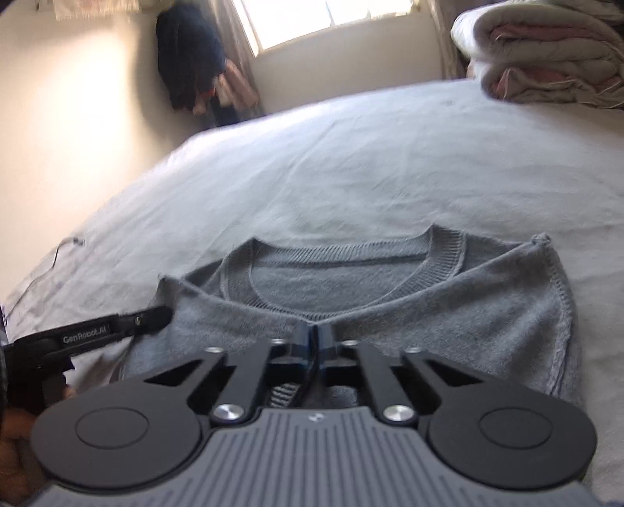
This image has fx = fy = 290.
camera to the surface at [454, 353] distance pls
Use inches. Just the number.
5.0
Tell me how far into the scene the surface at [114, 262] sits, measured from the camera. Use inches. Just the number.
15.4
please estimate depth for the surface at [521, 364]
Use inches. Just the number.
4.1
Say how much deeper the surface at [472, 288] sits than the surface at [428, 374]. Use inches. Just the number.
3.1
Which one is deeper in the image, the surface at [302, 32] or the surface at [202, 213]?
surface at [302, 32]
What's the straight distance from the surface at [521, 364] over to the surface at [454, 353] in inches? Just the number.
1.4
